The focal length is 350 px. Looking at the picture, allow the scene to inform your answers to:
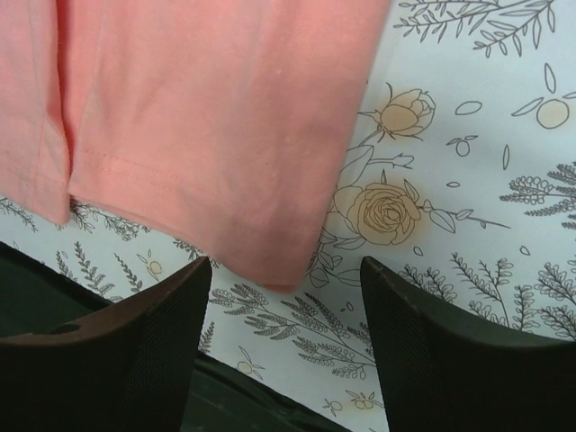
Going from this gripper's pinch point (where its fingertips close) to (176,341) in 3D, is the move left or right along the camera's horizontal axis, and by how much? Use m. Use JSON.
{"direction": "left", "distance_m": 0.032}

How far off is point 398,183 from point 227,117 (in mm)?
77

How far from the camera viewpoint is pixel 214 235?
160 millimetres

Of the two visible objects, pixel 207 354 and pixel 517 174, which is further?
pixel 207 354

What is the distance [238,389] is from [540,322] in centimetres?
15.3

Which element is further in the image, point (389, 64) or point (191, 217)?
point (191, 217)

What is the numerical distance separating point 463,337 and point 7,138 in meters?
0.24

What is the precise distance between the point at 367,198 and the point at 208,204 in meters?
0.07

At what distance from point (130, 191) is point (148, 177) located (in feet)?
0.04

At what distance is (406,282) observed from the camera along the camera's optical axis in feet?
0.37

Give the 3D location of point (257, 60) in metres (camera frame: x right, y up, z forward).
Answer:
(-0.012, 0.064, 0.141)

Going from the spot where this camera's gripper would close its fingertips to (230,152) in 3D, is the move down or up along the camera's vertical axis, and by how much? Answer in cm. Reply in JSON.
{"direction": "up", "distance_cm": 4.9}

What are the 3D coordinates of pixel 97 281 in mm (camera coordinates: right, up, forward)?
(-115, -37, 211)

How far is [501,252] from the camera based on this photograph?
13.3cm

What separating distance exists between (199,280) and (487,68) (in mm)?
124

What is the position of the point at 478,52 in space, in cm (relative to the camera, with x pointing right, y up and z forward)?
(6.4, 5.6, 11.7)

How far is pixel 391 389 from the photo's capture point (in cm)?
10.6

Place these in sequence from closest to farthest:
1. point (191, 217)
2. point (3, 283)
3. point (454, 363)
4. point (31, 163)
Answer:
point (454, 363)
point (191, 217)
point (31, 163)
point (3, 283)

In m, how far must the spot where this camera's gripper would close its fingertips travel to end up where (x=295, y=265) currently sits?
0.008

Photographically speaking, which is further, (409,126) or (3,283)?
(3,283)

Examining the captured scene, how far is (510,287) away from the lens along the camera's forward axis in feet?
0.44

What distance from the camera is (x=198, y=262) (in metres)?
0.14

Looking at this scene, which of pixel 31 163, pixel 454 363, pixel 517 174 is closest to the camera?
pixel 454 363

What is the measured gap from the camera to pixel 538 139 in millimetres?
118

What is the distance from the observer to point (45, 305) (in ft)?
0.78

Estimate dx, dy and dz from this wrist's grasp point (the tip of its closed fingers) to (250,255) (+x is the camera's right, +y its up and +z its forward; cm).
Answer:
(-1.5, 0.4, 0.8)

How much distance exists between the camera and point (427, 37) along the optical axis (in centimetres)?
12.0
